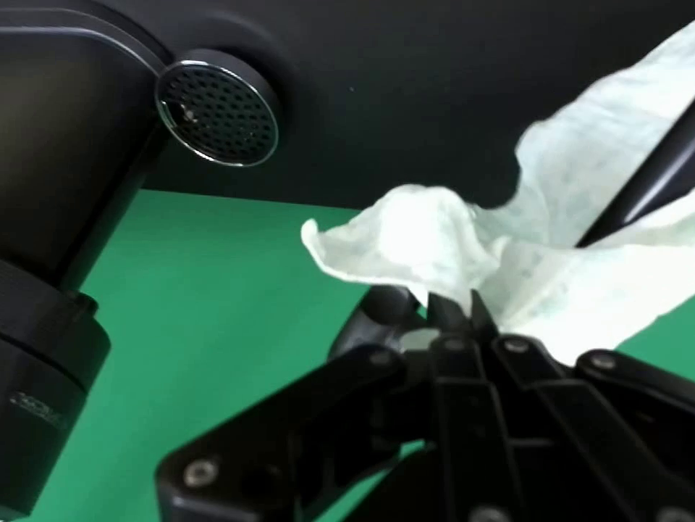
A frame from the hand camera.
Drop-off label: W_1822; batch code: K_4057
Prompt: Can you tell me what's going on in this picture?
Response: A black robotic gripper is by a crumpled white tissue-like sheet, with a black fixture with a round perforated end on the left and a green surface behind.

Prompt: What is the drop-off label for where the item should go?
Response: W_1822

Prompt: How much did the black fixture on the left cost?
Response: Can't tell from the photo

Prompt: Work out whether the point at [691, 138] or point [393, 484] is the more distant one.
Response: The point at [691, 138], I'd say.

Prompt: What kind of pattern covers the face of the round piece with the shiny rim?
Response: Rows of small holes

